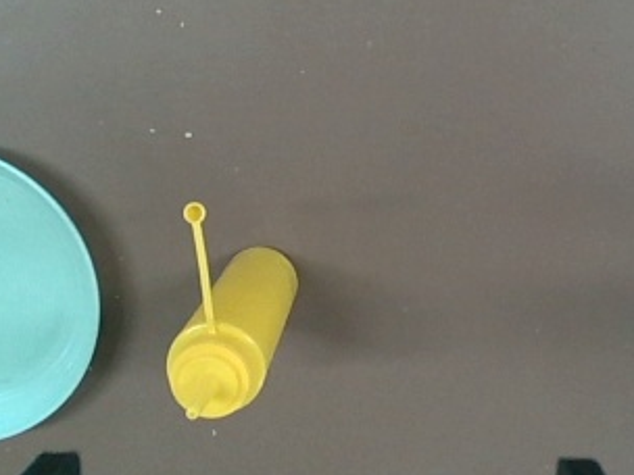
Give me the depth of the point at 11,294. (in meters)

About 0.544 meters.

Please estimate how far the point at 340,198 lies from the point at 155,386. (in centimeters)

I'd say 18.0 centimeters.

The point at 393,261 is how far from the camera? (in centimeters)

Estimated at 51.9 centimeters.

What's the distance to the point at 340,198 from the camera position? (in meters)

It's roughly 0.512 meters from the lens.

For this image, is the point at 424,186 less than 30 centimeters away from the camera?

No.

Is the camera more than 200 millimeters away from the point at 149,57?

Yes.

